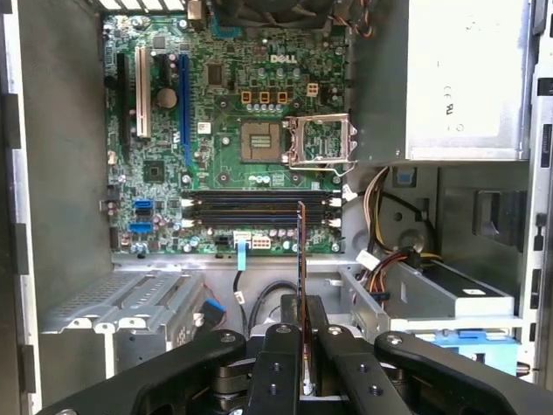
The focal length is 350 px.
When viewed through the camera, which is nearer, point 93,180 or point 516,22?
point 516,22

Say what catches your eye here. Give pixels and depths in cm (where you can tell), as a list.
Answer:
- ram [301,252]
- square CPU socket [261,141]: 35.9 cm
- motherboard [224,113]: 35.6 cm

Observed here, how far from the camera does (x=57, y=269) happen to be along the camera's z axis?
0.275m

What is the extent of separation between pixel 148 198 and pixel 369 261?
0.774 feet

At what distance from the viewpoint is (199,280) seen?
1.177 ft

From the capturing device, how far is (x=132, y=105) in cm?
34.8

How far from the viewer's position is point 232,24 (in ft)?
0.978

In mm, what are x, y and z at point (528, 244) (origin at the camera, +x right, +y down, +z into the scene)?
(163, 24, 220)

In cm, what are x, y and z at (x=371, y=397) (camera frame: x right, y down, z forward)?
(2.2, 4.3, 7.7)

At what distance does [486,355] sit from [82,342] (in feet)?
1.077

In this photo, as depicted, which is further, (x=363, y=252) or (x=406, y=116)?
(x=363, y=252)

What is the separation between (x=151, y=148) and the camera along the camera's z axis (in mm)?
357

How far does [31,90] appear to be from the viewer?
0.246 m

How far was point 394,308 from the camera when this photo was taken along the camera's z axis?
13.33 inches

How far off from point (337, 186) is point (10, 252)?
0.281 m

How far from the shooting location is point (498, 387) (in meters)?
0.082

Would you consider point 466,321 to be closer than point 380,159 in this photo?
Yes

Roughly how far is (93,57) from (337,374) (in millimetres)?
364
